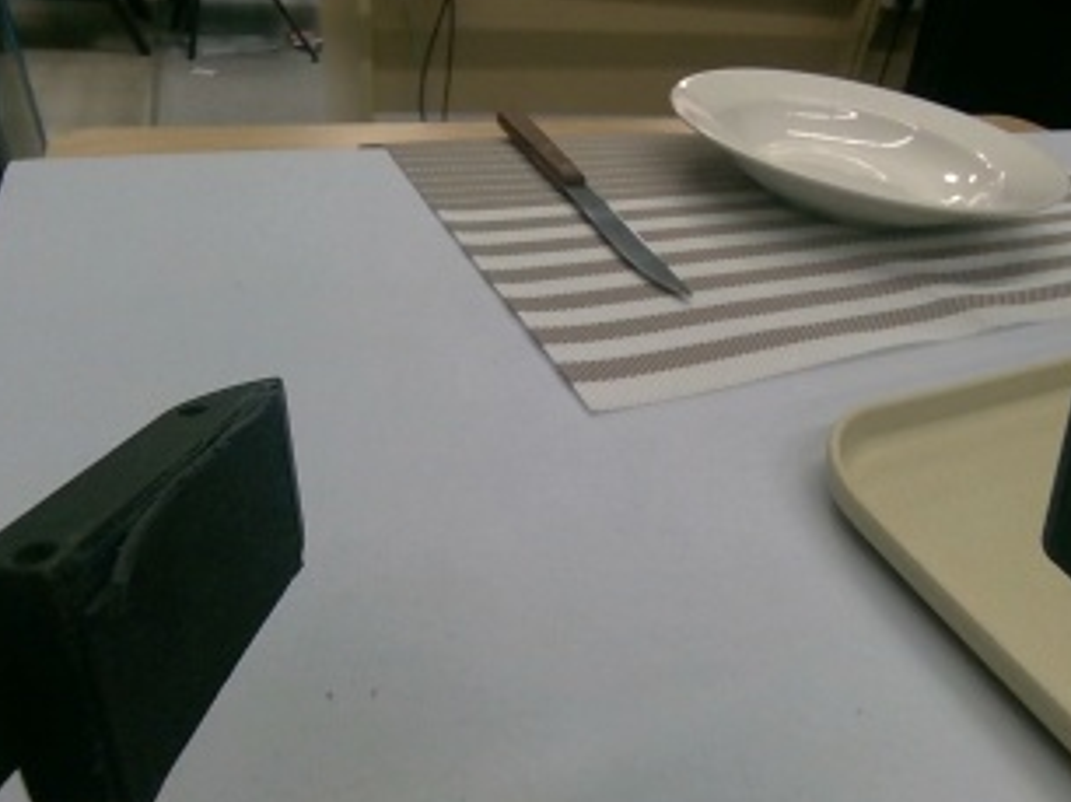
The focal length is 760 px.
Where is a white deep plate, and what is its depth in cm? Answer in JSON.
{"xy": [876, 155], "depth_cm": 46.7}
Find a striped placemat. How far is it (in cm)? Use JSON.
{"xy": [820, 292], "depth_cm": 32.6}
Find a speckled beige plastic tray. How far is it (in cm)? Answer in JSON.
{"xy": [943, 453], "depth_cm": 24.0}
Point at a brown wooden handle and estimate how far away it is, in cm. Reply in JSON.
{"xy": [526, 138], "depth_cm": 41.2}
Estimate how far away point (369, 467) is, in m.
0.205
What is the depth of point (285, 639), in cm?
16.1
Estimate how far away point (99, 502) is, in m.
0.062
